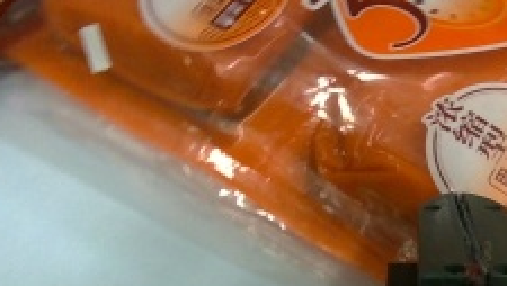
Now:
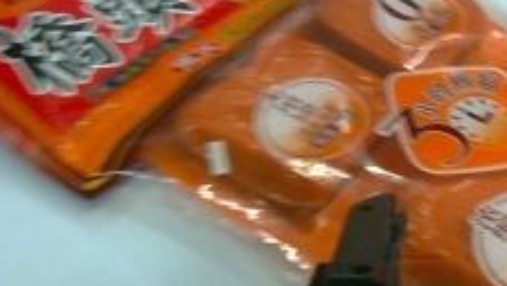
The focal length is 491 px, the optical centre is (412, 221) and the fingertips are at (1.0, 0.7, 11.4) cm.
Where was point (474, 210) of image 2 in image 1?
[431, 106]
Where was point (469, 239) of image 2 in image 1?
[422, 144]
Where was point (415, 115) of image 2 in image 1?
out of view
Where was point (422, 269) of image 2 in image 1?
[361, 184]
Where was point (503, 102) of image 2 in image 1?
out of view
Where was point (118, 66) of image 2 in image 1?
out of view
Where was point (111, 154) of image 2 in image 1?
out of view
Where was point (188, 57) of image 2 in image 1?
out of view
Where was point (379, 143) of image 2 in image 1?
[306, 21]
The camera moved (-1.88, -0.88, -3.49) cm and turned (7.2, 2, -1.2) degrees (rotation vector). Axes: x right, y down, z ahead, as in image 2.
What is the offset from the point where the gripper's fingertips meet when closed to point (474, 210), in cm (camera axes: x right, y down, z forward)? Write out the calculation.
In image 1: (431, 106)
Lens distortion: small
Corrected for the turn = (431, 106) rotated by (-7.2, -2, 1.2) degrees = (415, 170)
Shift in x = 415 - 474 = -59 px
Pixels from centre = 415 - 412 = 3 px
Depth = (focal length * move right - pixels from centre * move ahead) / shift = (491 * (-1.88) - 3 * (-3.49)) / (-59) = (-923.08 - (-10.47)) / (-59) = -912.61 / (-59) = 15.5 cm
Right of the camera = (x - centre x) * depth / focal length = (474 - 412) * 15.5 / 491 = 2.0 cm
Down from the camera = (y - centre y) * depth / focal length = (210 - 221) * 15.5 / 491 = -0.3 cm
Offset = (right, down, depth) - fingertips = (2.0, -0.3, 15.5) - (1.0, 0.7, 11.4) = (1.0, -1.0, 4.1) cm
Is that point where the fingertips would close? no
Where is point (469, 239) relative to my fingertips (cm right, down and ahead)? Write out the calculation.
In image 1: (422, 144)
Lens distortion: small
Corrected for the turn = (422, 144) rotated by (-7.2, -2, 1.2) degrees = (406, 206)
Shift in x = 406 - 469 = -63 px
Pixels from centre = 406 - 412 = -6 px
Depth = (focal length * move right - pixels from centre * move ahead) / shift = (491 * (-1.88) - (-6) * (-3.49)) / (-63) = (-923.08 - 20.94) / (-63) = -944.02 / (-63) = 15.0 cm
Right of the camera = (x - centre x) * depth / focal length = (469 - 412) * 15.0 / 491 = 1.7 cm
Down from the camera = (y - centre y) * depth / focal length = (239 - 221) * 15.0 / 491 = 0.5 cm
Offset = (right, down, depth) - fingertips = (1.7, 0.5, 15.0) - (1.0, 0.7, 11.4) = (0.7, -0.2, 3.6) cm
Is that point where the fingertips would close? no
